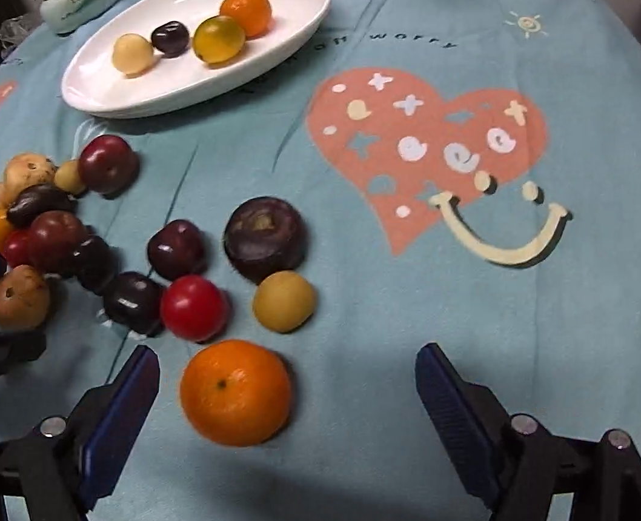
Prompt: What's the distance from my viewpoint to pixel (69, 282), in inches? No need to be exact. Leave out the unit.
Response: 8

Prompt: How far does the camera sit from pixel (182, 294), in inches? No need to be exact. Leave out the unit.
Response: 6

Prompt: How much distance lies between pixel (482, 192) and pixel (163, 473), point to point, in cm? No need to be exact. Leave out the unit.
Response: 21

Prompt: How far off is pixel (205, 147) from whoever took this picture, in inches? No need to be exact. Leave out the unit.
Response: 9

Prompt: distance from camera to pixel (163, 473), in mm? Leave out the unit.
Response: 141

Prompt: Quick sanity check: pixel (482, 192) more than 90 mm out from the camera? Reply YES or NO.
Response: YES

